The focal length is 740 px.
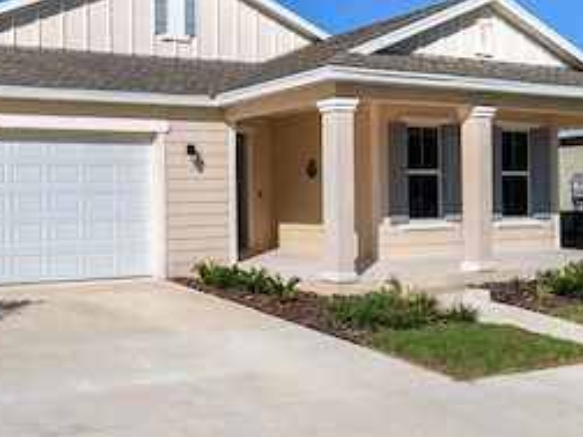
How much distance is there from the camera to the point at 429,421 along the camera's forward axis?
5849mm

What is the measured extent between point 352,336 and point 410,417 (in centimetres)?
273

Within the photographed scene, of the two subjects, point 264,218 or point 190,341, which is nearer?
point 190,341

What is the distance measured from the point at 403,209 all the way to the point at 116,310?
20.0 feet

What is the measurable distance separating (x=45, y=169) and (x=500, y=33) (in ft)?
28.0

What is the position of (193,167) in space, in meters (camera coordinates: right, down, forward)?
(-1.74, -0.89, 12.80)

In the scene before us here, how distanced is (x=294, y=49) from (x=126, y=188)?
18.3 feet

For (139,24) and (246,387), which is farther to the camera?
(139,24)

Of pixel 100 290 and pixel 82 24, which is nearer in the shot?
pixel 100 290

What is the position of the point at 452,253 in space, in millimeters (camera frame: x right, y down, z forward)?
(2873, 617, 14246)

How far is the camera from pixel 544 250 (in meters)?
15.7

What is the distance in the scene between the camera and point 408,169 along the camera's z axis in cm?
1385

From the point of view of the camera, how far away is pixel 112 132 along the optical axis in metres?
12.1

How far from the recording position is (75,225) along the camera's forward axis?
39.0 ft

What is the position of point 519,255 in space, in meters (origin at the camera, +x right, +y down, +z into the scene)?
(4.23, 0.68, 14.91)

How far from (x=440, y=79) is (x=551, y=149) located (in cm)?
533

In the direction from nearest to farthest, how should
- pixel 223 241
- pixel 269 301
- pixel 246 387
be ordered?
1. pixel 246 387
2. pixel 269 301
3. pixel 223 241

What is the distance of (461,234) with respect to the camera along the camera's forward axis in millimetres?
14332

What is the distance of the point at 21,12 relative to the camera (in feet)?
44.3

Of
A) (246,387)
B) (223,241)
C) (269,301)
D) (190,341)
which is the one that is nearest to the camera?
(246,387)

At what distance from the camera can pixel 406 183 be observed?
45.3 ft

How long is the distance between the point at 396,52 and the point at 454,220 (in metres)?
3.47

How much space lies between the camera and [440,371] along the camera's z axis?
742cm
